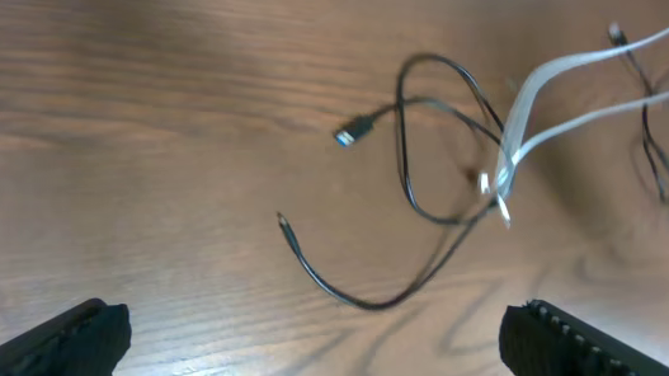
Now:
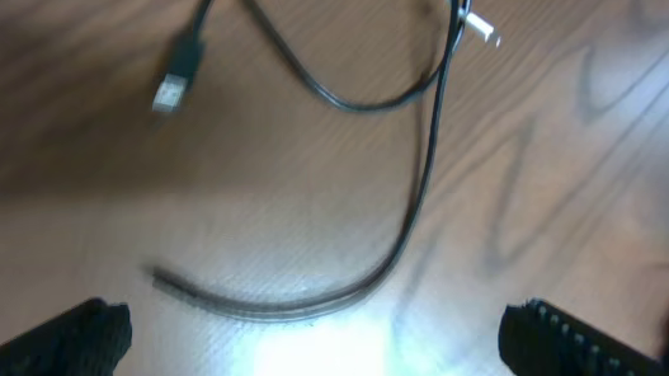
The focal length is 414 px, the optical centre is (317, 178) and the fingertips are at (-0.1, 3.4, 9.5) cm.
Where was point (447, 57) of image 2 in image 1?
[480, 216]
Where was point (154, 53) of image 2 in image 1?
[345, 119]
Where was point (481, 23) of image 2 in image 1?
[505, 211]
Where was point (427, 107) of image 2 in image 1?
[453, 235]
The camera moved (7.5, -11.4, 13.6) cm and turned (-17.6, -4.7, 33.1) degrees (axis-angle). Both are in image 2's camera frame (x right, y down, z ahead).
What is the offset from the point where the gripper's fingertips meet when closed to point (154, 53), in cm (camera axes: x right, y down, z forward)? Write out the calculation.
Match in image 1: (345, 119)
Lens distortion: small
Corrected for the turn = (345, 119) rotated by (17.6, 4.7, -33.1) degrees = (303, -31)
Parallax in x = 303 − 154 = 149 px
Pixels from centre = 303 − 317 = -14 px
Depth = (focal length × move right − pixels from centre × move ahead) ÷ parallax = (414 × 7.5 − (-14) × 13.6) ÷ 149 = (3105 − (-190.4)) ÷ 149 = 3295.4 ÷ 149 = 22.1 cm
Right of the camera = (x − centre x) × depth ÷ focal length = (154 − 317) × 22.1 ÷ 414 = -8.7 cm
Down from the camera = (y − centre y) × depth ÷ focal length = (53 − 178) × 22.1 ÷ 414 = -6.7 cm
From the fingertips = (right, down, depth) − fingertips = (-8.7, -6.7, 22.1) − (-0.1, 3.4, 9.5) = (-8.6, -10.1, 12.6) cm
Between the fingers? no
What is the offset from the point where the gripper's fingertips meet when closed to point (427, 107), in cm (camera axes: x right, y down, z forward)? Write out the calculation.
Match in image 1: (453, 235)
Lens distortion: small
Corrected for the turn = (453, 235) rotated by (17.6, 4.7, -33.1) degrees = (468, 13)
Parallax in y = 13 − 107 = -94 px
Pixels from centre = 13 − 178 = -165 px
Depth = (focal length × move down − pixels from centre × move ahead) ÷ parallax = (414 × (-11.4) − (-165) × 13.6) ÷ (-94) = (-4719.6 − (-2244)) ÷ (-94) = -2475.6 ÷ (-94) = 26.3 cm
Right of the camera = (x − centre x) × depth ÷ focal length = (427 − 317) × 26.3 ÷ 414 = 7.0 cm
Down from the camera = (y − centre y) × depth ÷ focal length = (107 − 178) × 26.3 ÷ 414 = -4.5 cm
From the fingertips = (right, down, depth) − fingertips = (7.0, -4.5, 26.3) − (-0.1, 3.4, 9.5) = (7.1, -7.9, 16.8) cm
Between the fingers? no
